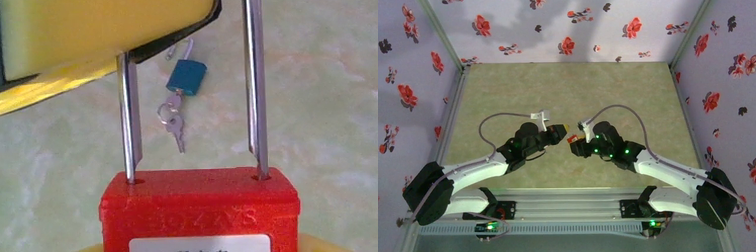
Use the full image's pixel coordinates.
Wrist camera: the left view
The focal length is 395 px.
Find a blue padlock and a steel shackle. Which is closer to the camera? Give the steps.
Blue padlock: at (186, 76), depth ~ 29.3 cm
Steel shackle: at (251, 43), depth ~ 8.0 cm
Comparison: 8.0 < 29.3
Answer: steel shackle
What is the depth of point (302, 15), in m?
0.288
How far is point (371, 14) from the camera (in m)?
0.268
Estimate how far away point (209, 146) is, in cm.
27.1
